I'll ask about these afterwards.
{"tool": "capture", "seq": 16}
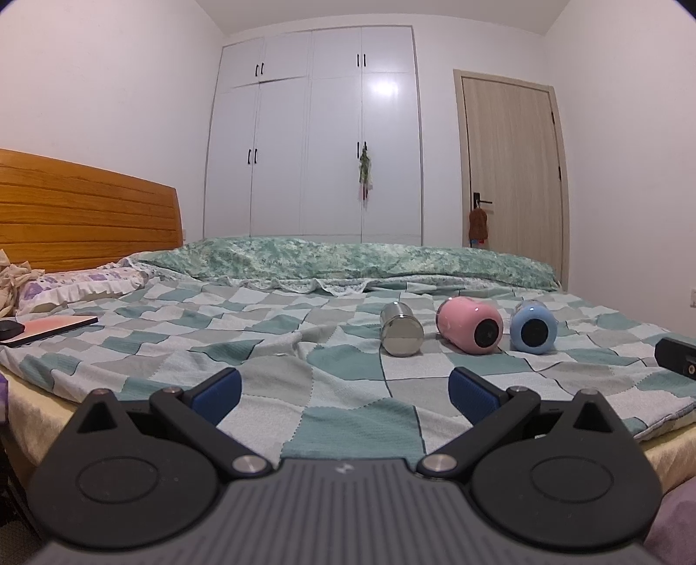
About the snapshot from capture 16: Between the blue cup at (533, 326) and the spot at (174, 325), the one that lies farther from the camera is the spot at (174, 325).
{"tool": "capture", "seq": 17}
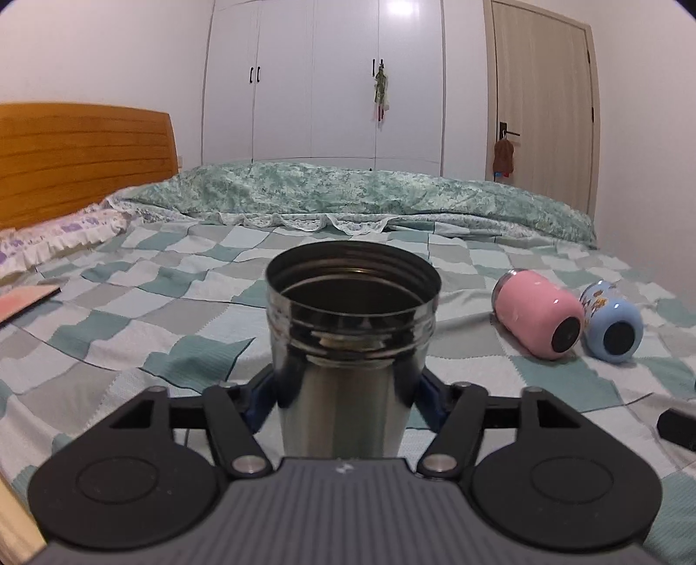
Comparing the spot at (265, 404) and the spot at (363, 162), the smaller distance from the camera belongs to the spot at (265, 404).
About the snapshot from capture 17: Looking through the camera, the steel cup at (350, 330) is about ten centimetres away.
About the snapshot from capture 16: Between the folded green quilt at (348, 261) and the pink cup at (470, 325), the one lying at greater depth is the folded green quilt.
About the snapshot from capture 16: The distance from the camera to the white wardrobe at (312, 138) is two hundred thirty-four centimetres.
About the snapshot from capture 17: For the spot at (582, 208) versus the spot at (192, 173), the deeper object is the spot at (582, 208).
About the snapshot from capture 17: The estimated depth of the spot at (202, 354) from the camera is twenty-seven centimetres.
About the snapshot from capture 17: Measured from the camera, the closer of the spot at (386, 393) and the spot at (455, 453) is the spot at (455, 453).
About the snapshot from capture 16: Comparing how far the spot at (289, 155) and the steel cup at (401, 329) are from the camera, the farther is the spot at (289, 155).
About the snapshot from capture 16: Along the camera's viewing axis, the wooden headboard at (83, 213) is one hundred sixteen centimetres out.
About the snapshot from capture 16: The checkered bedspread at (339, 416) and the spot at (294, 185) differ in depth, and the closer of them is the checkered bedspread at (339, 416).
